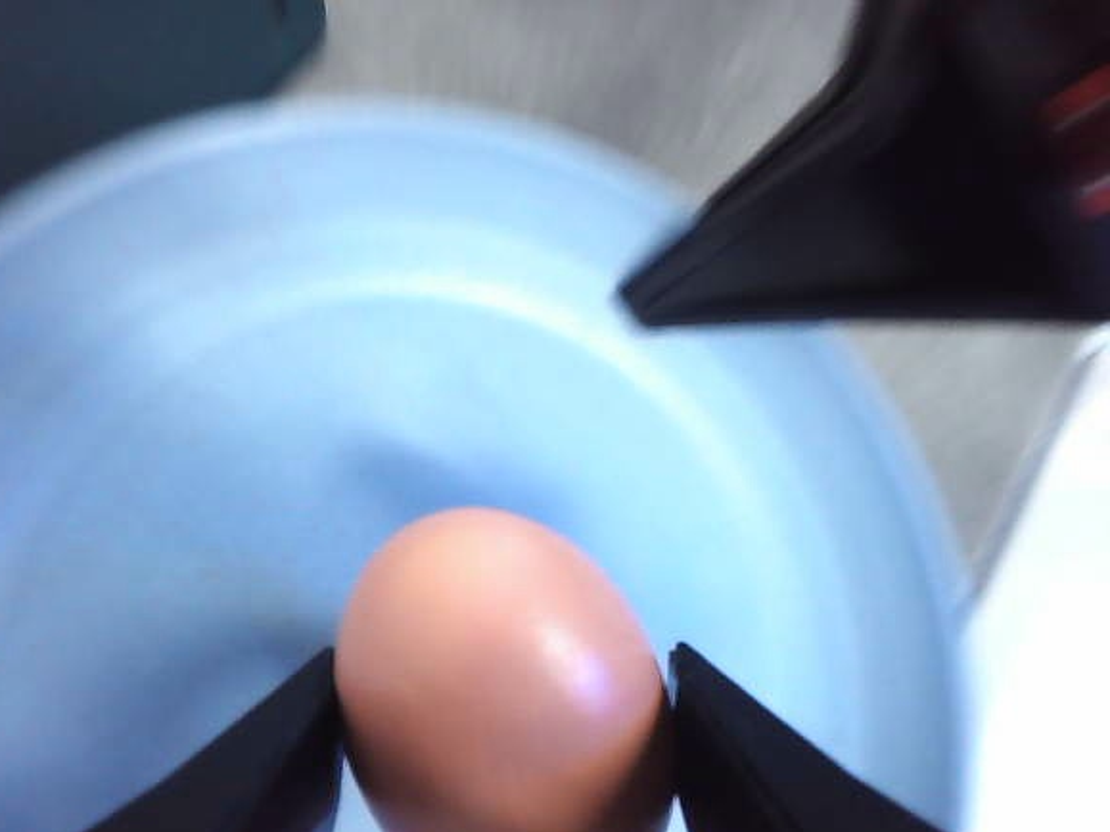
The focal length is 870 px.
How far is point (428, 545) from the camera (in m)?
0.11
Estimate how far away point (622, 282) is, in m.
0.18
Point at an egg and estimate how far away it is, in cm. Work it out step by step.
Location: (507, 710)
Edges: (346, 717), (661, 711)
Span in pixels = sqrt((661 - 346)**2 + (717 - 711)**2) = 315 px
Actual span ~ 3.9 cm
Depth = focal length * actual span / span in pixels = 870 * 3.9 / 315 = 10.8 cm
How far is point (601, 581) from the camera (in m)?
0.12
